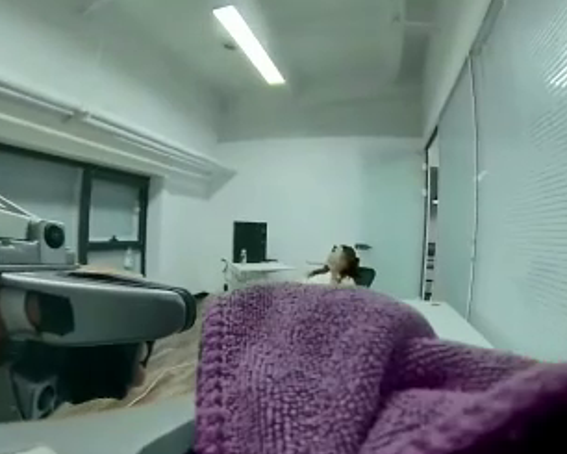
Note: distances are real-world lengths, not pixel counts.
[INFO] point-to-point distance the point at x=241, y=176–the point at x=130, y=160: 5 ft
[INFO] camera depth of the point at x=241, y=176: 14 ft
[INFO] the point at x=412, y=110 z-depth: 11 ft
[INFO] front-most of the point at x=130, y=160, the point at x=434, y=37: the point at x=434, y=37
[INFO] the point at x=100, y=251 depth from viewpoint: 10 ft
[INFO] the point at x=382, y=84 camera range: 12 ft
